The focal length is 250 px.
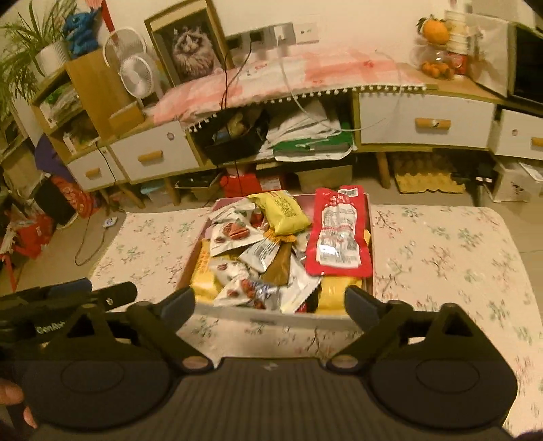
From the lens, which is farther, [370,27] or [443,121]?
[370,27]

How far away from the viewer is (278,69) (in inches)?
25.34

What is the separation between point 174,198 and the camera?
1063 mm

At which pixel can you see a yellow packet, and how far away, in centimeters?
[285, 212], 31.6 centimeters

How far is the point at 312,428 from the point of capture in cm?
3.6

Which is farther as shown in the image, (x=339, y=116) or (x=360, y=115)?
(x=339, y=116)

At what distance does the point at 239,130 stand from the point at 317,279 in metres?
0.599

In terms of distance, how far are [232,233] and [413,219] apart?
27.8cm

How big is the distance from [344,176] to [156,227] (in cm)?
66.1

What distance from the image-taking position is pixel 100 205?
121.3 cm

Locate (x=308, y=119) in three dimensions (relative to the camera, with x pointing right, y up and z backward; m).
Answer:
(0.120, 0.343, -0.725)

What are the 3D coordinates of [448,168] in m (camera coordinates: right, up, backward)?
(0.704, 0.243, -0.791)

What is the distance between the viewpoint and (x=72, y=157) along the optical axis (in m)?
0.897

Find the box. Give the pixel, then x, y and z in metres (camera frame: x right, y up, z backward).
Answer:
(271,318), at (0.002, -0.099, -0.274)

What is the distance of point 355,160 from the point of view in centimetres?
77.6

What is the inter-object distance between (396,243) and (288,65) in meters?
0.604

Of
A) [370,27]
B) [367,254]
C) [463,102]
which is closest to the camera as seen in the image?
[367,254]

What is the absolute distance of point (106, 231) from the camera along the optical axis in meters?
1.111

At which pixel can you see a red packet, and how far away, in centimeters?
(339,231), 29.7 centimeters

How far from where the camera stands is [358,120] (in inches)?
25.65
